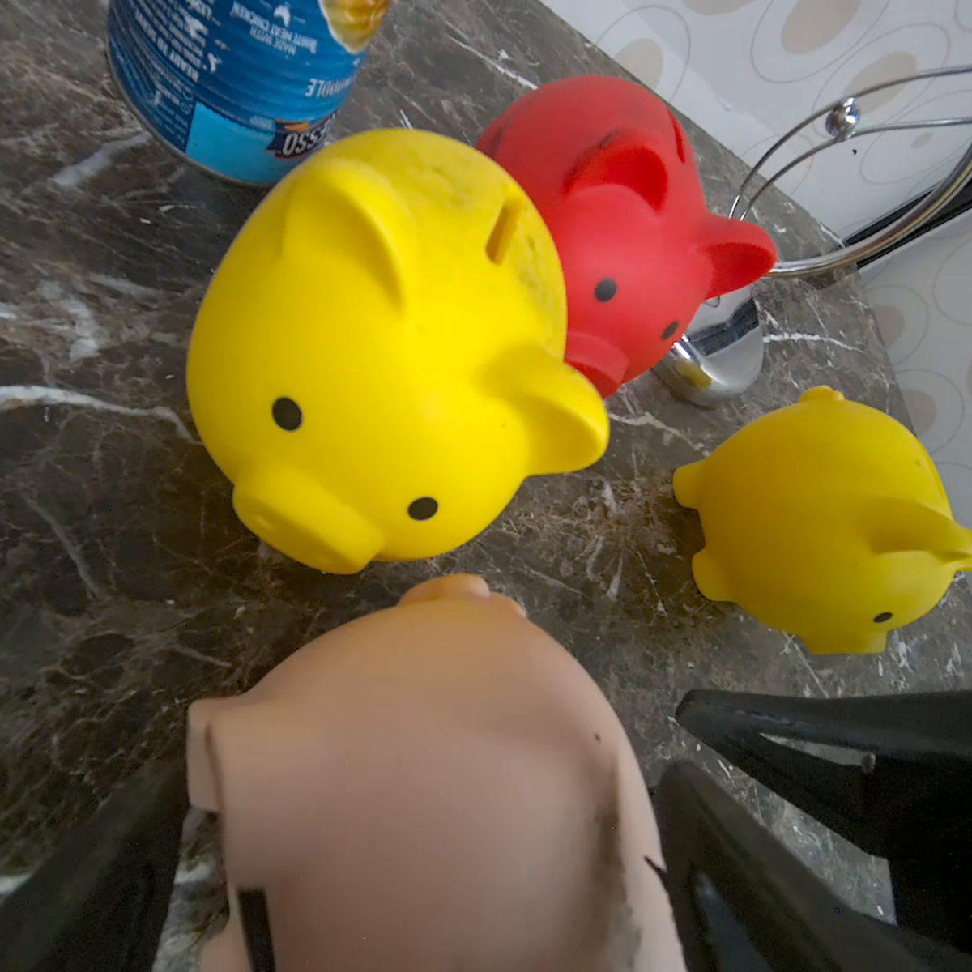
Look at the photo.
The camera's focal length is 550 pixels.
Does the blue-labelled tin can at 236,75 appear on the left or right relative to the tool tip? left
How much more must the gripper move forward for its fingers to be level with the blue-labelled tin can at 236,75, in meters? 0.151 m
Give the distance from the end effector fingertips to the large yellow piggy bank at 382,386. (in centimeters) 7.2 cm
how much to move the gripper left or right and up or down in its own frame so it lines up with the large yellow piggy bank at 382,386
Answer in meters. left by 0.007 m / up by 0.054 m
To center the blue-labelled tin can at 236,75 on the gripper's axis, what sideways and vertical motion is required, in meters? left by 0.058 m / up by 0.119 m
